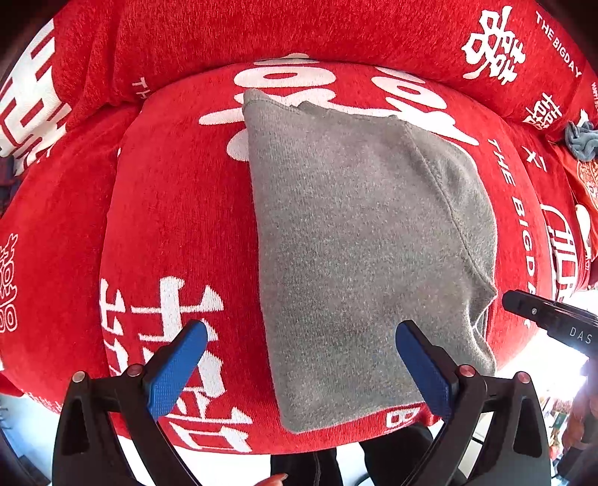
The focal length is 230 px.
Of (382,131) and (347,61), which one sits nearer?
(382,131)

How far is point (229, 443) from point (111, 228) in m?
0.288

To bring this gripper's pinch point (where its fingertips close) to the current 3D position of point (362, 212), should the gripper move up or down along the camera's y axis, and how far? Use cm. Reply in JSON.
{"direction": "up", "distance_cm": 6.5}

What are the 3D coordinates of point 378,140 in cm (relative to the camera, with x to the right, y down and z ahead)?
(7.5, -10.7, 19.1)

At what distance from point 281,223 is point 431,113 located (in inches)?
12.91

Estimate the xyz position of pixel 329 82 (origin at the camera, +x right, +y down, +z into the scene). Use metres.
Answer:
(0.046, -0.252, 0.270)

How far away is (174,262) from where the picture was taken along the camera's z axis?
198mm

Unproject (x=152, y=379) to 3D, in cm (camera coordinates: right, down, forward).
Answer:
(-5.2, 4.4, 6.1)

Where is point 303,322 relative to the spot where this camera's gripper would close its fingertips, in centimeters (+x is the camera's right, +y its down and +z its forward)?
(0.3, 1.1, 1.8)

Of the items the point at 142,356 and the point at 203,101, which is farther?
the point at 203,101

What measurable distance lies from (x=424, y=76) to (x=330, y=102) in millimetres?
255

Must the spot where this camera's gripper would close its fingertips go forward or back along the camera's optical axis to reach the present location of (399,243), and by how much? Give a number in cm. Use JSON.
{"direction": "forward", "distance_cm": 3.0}

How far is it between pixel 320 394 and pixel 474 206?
0.222 m

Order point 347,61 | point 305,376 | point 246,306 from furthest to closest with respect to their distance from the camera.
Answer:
point 347,61
point 246,306
point 305,376

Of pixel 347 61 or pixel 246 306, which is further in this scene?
pixel 347 61

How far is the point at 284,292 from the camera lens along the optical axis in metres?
0.149

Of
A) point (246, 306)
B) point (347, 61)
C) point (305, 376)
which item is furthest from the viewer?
point (347, 61)

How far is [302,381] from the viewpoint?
14.9 cm

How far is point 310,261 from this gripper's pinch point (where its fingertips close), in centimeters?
3.7

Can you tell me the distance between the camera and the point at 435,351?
0.078 m

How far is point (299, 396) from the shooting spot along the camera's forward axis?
148 millimetres

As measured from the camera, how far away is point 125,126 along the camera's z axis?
0.829 ft

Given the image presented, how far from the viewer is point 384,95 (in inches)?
10.70

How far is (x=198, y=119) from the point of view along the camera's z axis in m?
0.235

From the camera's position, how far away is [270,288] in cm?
15.1

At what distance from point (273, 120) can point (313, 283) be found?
14.0 centimetres

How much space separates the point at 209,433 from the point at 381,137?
13.99 inches
